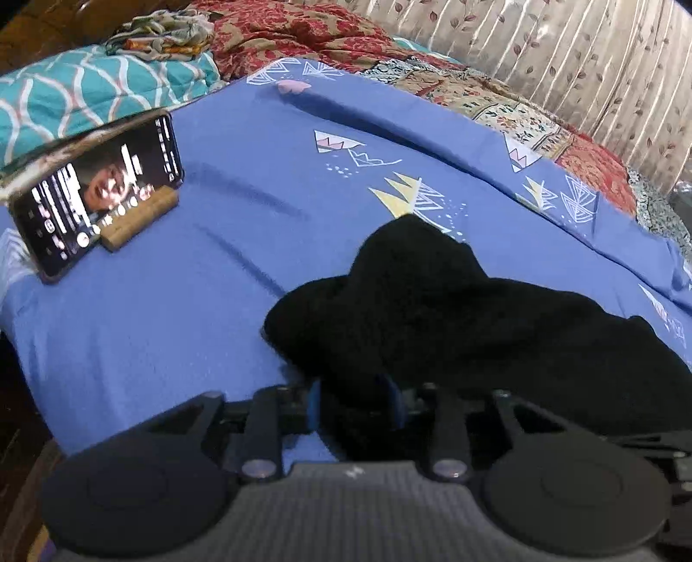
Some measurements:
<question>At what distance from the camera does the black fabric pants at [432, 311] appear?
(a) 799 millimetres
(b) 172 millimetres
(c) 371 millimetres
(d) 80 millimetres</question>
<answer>b</answer>
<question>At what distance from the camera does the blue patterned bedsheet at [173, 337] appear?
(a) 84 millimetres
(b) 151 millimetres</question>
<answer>b</answer>
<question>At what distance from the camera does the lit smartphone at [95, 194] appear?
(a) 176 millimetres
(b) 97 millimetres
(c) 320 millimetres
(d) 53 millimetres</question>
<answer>a</answer>
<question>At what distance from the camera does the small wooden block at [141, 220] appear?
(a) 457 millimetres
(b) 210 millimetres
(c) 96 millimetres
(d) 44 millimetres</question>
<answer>b</answer>
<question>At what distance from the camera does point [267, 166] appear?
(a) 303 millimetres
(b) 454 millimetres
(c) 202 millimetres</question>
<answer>a</answer>
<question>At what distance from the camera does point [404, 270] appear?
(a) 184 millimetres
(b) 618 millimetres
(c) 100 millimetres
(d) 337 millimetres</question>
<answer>a</answer>
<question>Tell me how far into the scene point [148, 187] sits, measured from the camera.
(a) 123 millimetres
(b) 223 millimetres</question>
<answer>b</answer>
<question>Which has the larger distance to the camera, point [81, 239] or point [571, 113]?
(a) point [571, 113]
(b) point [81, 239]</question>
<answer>a</answer>
